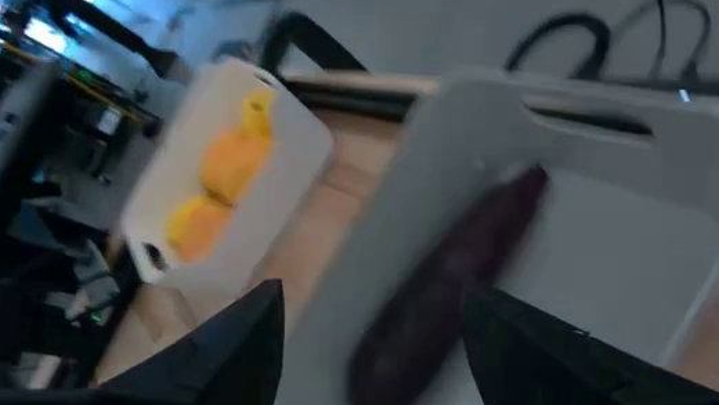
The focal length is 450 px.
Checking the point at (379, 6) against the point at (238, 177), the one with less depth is the point at (238, 177).
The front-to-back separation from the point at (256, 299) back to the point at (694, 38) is 978 millimeters.
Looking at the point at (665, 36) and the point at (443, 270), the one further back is the point at (665, 36).
